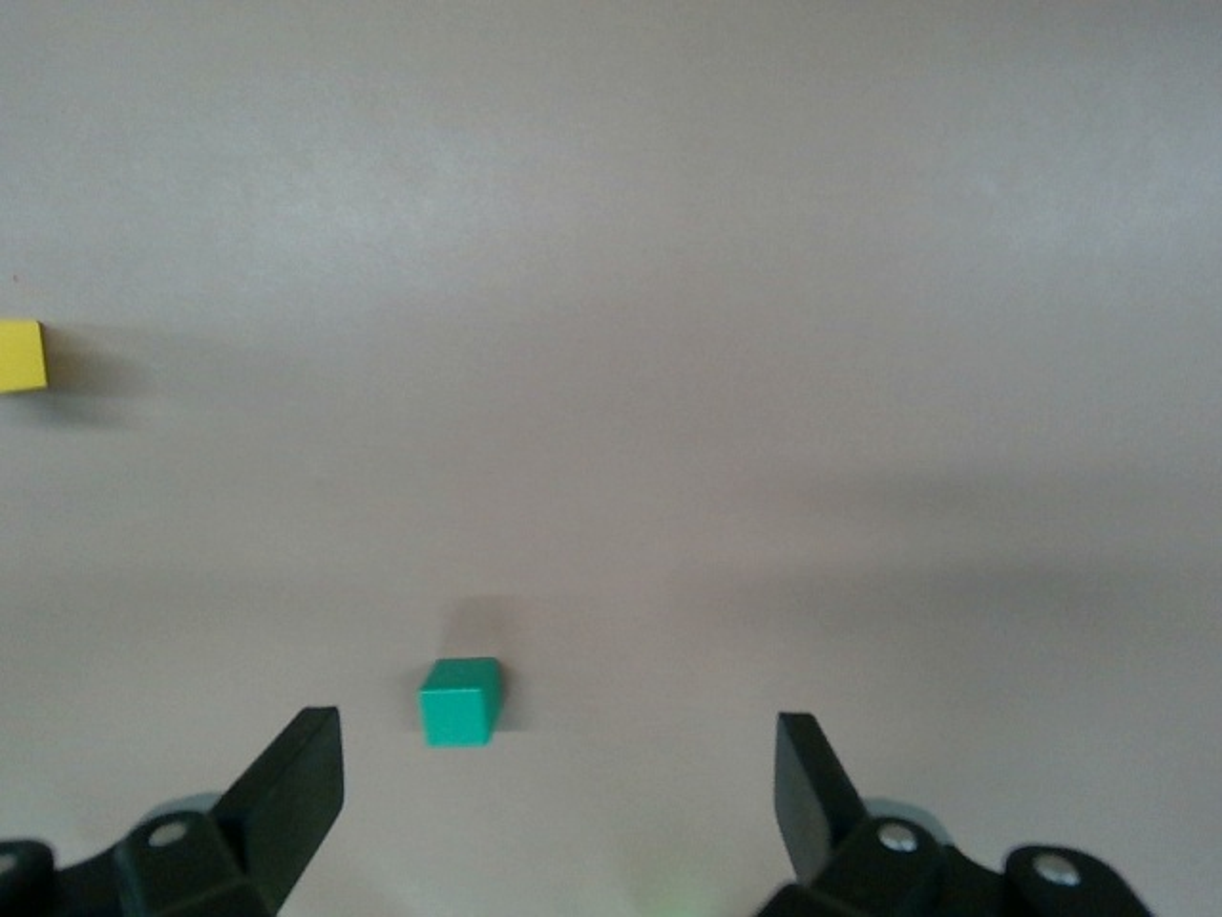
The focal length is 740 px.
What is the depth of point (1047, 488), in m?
0.545
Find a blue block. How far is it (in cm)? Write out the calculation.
Position in the image: (461, 692)
Edge pixels: (460, 660), (460, 746)
Span in pixels = 746 - 660 = 86 px
Actual span ≈ 6.4 cm
Depth = focal length · actual span / span in pixels = 740 · 6.4 / 86 = 55.1 cm
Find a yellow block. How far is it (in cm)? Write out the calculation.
Position in the image: (23, 363)
Edge pixels: (23, 321), (23, 390)
Span in pixels = 390 - 321 = 69 px
Actual span ≈ 5.1 cm
Depth = focal length · actual span / span in pixels = 740 · 5.1 / 69 = 54.7 cm
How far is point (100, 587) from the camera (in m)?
0.599
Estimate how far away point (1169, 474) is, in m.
0.538
